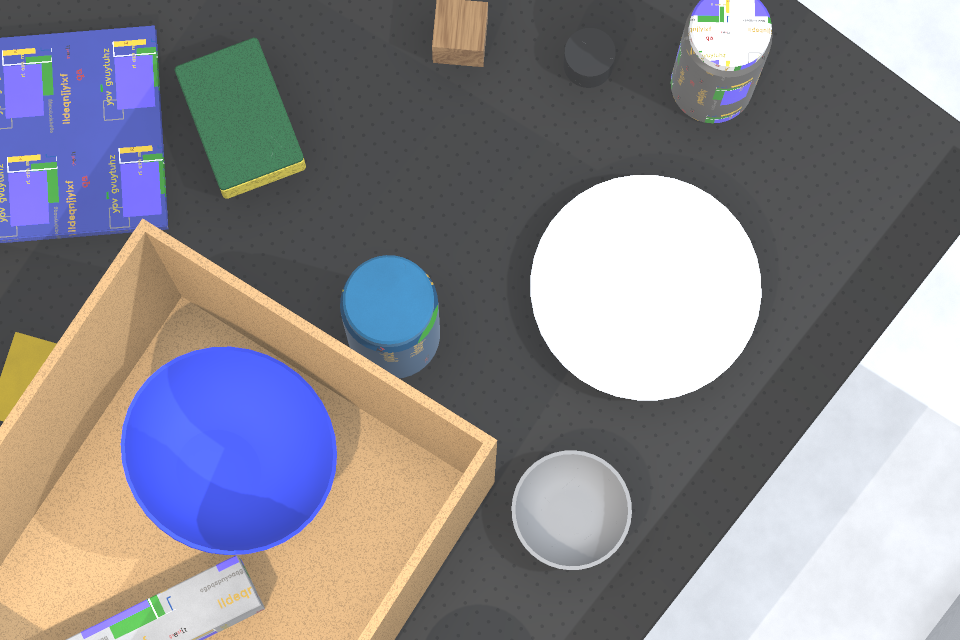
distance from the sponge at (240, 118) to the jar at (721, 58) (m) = 0.39
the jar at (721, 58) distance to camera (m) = 1.78
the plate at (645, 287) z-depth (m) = 1.90
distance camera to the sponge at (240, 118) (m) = 1.89
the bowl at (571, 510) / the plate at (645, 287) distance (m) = 0.19
